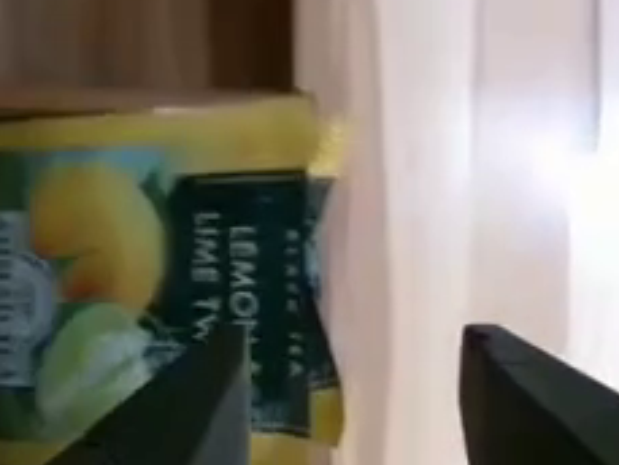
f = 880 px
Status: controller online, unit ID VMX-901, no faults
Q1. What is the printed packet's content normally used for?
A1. Making a hot drink

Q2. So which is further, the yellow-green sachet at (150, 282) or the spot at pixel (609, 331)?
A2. spot at pixel (609, 331)

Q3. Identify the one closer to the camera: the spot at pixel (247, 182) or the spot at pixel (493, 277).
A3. spot at pixel (247, 182)

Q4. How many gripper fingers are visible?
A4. Two

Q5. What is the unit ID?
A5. VMX-901

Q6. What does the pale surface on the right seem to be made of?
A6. It seems to be made of light-coloured wood.

